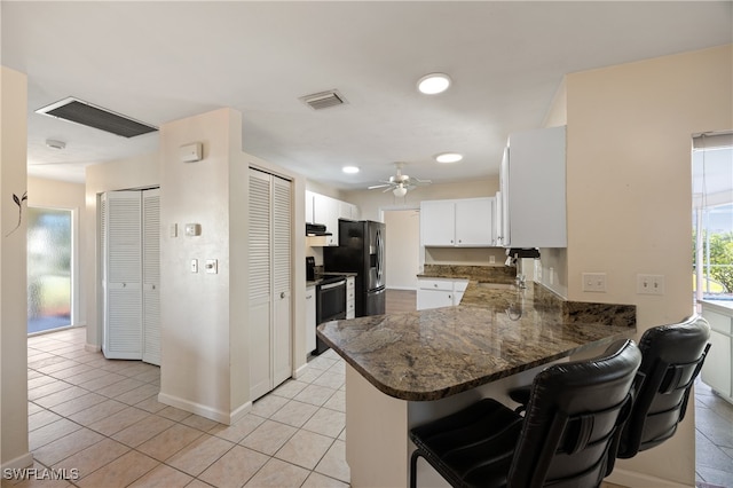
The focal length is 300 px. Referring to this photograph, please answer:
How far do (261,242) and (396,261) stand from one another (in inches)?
266

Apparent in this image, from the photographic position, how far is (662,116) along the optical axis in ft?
5.36

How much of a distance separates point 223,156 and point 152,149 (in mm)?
1724

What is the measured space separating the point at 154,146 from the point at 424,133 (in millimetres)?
2829

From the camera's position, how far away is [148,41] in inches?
59.1

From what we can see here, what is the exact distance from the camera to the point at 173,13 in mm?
1315

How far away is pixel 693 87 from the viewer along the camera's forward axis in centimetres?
158

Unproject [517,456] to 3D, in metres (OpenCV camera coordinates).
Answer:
(0.37, 0.52, 0.73)

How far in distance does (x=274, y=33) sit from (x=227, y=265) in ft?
5.03

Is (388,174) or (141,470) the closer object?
(141,470)

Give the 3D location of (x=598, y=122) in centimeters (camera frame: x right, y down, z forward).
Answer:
(135, -71, 174)

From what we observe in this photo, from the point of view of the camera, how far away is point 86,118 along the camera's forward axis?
2410mm

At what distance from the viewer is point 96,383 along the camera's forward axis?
9.61 ft

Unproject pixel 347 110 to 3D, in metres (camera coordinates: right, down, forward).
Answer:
(-0.15, -1.03, 2.31)

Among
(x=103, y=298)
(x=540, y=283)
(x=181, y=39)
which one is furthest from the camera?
(x=103, y=298)

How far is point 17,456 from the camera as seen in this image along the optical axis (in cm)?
176

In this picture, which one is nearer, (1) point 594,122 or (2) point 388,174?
(1) point 594,122

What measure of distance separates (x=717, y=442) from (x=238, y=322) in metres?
3.38

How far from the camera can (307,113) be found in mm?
2359

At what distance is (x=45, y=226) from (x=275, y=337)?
4594 millimetres

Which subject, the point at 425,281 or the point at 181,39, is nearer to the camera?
the point at 181,39

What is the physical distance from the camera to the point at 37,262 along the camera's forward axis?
14.5 ft

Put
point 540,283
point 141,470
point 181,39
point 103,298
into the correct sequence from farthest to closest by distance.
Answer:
point 103,298 > point 540,283 > point 141,470 > point 181,39
